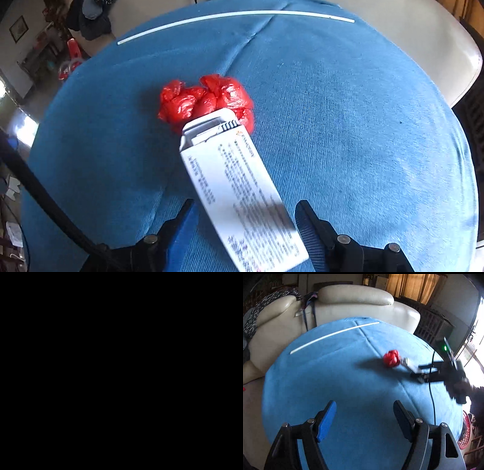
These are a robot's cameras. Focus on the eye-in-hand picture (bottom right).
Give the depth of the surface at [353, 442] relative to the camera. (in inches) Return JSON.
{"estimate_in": 6.1}
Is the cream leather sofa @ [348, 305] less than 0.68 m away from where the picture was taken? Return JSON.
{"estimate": true}
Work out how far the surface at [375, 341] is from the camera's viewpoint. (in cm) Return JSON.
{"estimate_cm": 41.2}
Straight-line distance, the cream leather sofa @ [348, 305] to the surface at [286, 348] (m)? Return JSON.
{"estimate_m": 0.452}
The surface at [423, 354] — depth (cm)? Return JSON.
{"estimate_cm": 41.8}
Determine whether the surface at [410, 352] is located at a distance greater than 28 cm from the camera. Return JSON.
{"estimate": true}
